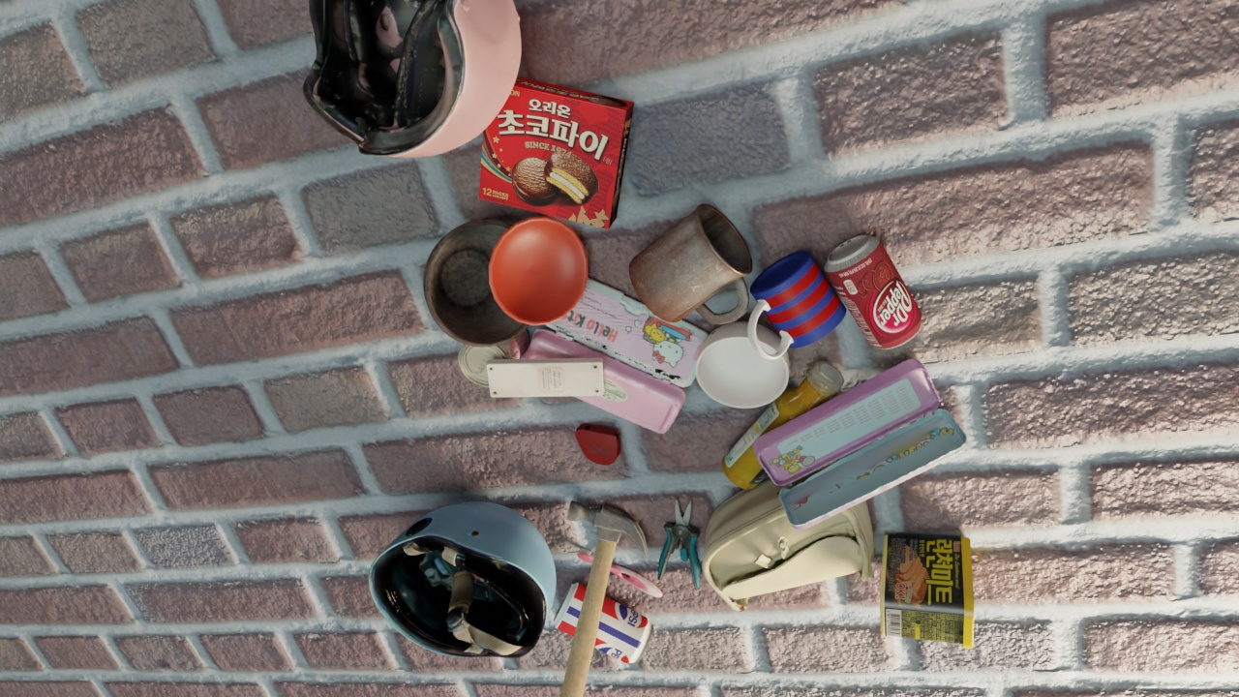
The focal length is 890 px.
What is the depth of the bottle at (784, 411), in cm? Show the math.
Edge pixels: (833, 364), (732, 482)
Physical size ~ 18.4 cm
Apparent size = sqrt((833 - 732)**2 + (482 - 364)**2) = 155 px
Depth = focal length * physical size / apparent size = 890 * 18.4 / 155 = 105.7 cm
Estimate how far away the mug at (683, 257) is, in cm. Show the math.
Edge pixels: (629, 264), (752, 264)
Physical size ~ 13.3 cm
Apparent size = 752 - 629 = 123 px
Depth = focal length * physical size / apparent size = 890 * 13.3 / 123 = 96.2 cm
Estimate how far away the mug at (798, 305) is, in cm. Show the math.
Edge pixels: (775, 262), (822, 337)
Physical size ~ 9.6 cm
Apparent size = sqrt((822 - 775)**2 + (337 - 262)**2) = 89 px
Depth = focal length * physical size / apparent size = 890 * 9.6 / 89 = 96.0 cm
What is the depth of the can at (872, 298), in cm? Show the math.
Edge pixels: (843, 241), (904, 344)
Physical size ~ 12.6 cm
Apparent size = sqrt((904 - 843)**2 + (344 - 241)**2) = 120 px
Depth = focal length * physical size / apparent size = 890 * 12.6 / 120 = 93.5 cm
